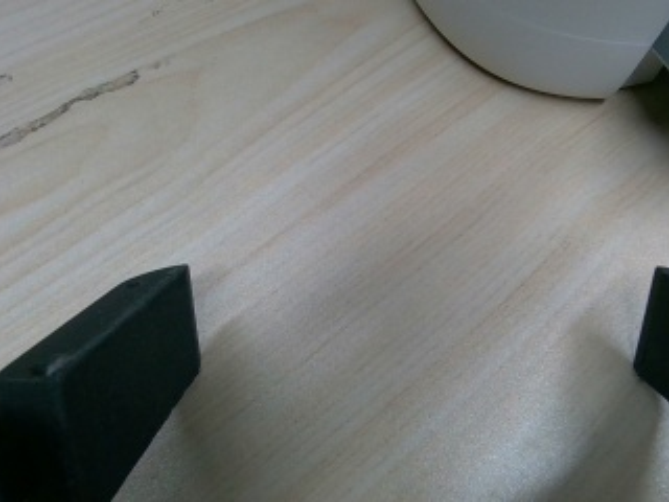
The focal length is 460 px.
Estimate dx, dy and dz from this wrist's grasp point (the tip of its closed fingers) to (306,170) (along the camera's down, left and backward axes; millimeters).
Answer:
(-29, 27, -9)

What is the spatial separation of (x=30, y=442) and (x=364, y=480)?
0.056 m

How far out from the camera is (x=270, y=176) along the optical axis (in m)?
0.121

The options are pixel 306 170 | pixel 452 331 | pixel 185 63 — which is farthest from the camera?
pixel 185 63

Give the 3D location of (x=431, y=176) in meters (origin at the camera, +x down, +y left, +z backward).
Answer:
(-0.019, -0.026, -0.117)

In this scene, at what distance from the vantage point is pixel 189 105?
0.135m

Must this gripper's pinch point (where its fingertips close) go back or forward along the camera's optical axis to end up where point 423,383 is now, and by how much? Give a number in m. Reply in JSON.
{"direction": "back", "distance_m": 0.018}

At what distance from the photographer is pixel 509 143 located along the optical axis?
120 mm

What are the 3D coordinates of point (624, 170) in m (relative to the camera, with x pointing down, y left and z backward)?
(-0.021, -0.077, -0.114)

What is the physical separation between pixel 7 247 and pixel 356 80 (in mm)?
101

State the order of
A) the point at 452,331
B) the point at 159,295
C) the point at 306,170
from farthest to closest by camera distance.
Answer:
the point at 306,170 → the point at 452,331 → the point at 159,295

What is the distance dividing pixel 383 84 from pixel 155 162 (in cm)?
6.7

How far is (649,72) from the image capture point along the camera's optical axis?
117 mm

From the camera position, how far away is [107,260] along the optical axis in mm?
114

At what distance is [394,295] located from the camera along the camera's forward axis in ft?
0.341

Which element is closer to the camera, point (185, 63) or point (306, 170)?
point (306, 170)

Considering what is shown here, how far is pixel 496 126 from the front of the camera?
12.3 centimetres

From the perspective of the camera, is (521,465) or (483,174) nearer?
(521,465)

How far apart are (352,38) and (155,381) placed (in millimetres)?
116

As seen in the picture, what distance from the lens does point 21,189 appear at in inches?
4.95

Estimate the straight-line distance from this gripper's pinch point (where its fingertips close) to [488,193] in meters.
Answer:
0.030

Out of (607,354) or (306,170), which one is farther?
(306,170)

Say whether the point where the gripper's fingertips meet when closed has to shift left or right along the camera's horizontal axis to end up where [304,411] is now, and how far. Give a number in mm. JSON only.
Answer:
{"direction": "left", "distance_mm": 26}

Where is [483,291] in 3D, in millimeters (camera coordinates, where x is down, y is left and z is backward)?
(9, -35, -102)

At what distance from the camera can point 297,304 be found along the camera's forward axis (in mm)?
105

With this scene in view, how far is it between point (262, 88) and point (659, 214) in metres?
0.114

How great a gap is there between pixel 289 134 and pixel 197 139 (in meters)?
0.025
